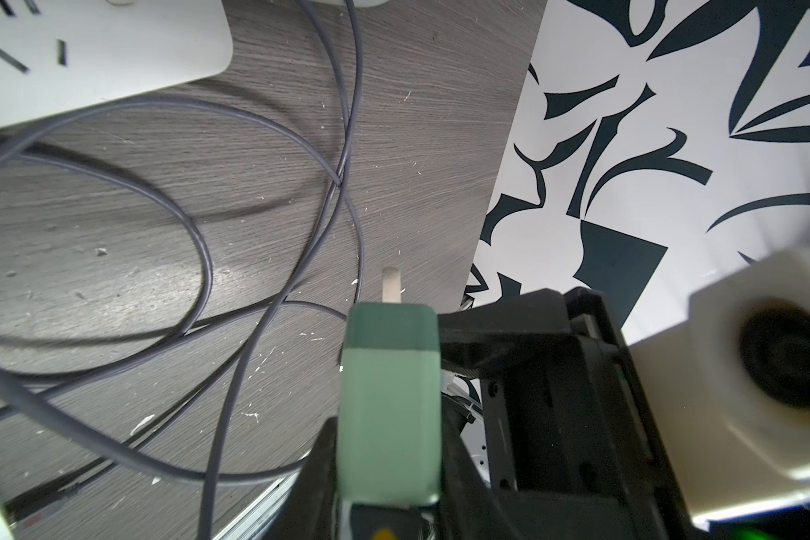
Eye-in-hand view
Quick one: depth of the white power strip, in inches?
Close to 4.1 inches.
how much do i slide the jaws over and up or down so they're lined up on the white power strip
Measure in inches.
4.7 inches left and 3.9 inches up.
